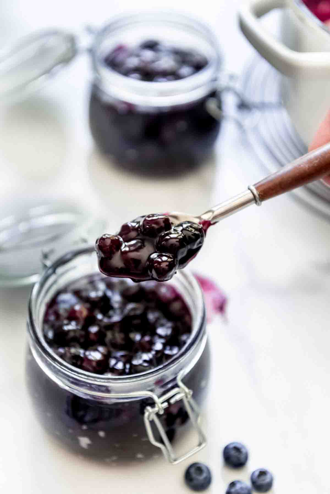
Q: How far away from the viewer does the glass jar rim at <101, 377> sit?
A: 50.5 centimetres
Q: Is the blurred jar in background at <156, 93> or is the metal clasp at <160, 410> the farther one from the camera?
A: the blurred jar in background
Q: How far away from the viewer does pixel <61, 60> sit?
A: 69.7 centimetres
